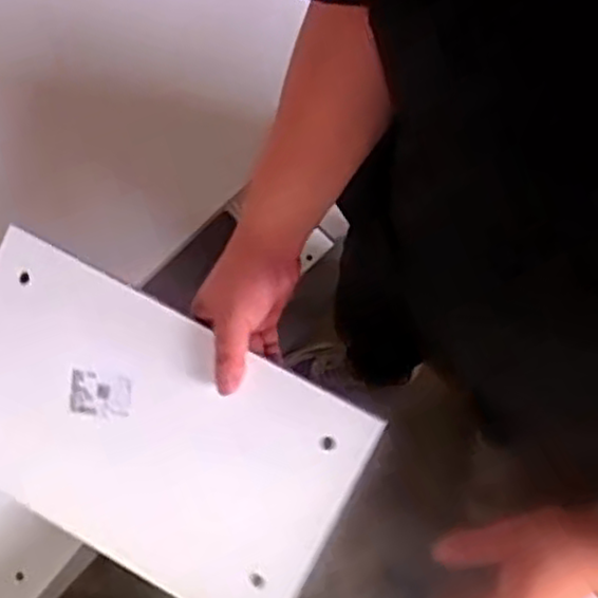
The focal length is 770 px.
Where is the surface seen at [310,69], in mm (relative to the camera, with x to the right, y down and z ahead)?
(8, -166, 564)

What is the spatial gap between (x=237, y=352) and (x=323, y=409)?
86 millimetres

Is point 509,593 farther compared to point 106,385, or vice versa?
point 106,385

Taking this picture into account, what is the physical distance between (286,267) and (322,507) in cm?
20.1

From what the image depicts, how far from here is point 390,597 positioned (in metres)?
1.405

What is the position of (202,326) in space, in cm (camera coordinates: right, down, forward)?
(-8.3, 2.4, 65.6)

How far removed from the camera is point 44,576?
3.277ft

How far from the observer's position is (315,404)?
636 mm

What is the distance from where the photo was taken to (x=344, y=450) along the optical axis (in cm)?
62.3

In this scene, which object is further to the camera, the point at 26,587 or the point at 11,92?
the point at 11,92

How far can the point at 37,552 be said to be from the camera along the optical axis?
3.263 ft

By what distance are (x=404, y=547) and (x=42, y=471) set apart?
0.924 m

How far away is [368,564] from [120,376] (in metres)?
0.920

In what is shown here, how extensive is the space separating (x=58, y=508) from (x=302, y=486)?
0.234 m

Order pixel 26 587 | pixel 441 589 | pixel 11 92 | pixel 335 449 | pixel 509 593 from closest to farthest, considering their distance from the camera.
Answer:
pixel 509 593 < pixel 335 449 < pixel 26 587 < pixel 441 589 < pixel 11 92

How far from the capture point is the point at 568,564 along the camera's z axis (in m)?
0.556

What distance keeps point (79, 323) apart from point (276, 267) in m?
0.182

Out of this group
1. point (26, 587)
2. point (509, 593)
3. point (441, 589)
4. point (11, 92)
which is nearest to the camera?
point (509, 593)

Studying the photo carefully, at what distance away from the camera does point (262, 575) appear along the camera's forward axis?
63.0cm

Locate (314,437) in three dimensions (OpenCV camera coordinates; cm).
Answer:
(1.3, 11.5, 63.0)

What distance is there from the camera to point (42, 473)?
68.9 centimetres

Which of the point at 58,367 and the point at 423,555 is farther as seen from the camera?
the point at 423,555

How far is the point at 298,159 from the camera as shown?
1.936 ft
